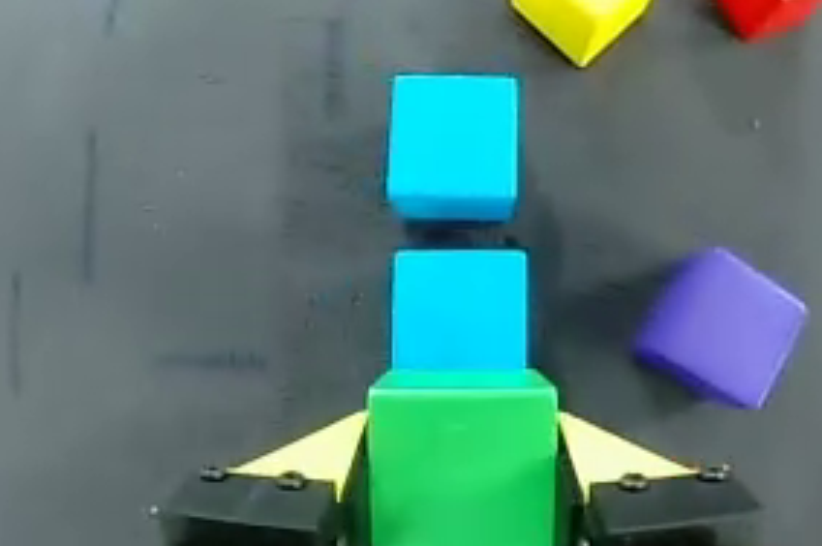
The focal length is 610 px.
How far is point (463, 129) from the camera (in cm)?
14.4
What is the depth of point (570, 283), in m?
0.17
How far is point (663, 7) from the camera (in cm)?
18.4
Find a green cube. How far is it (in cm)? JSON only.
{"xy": [463, 439], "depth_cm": 9.3}
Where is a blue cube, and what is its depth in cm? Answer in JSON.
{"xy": [454, 120], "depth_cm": 14.5}
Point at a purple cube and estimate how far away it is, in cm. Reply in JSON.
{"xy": [718, 329], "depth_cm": 13.3}
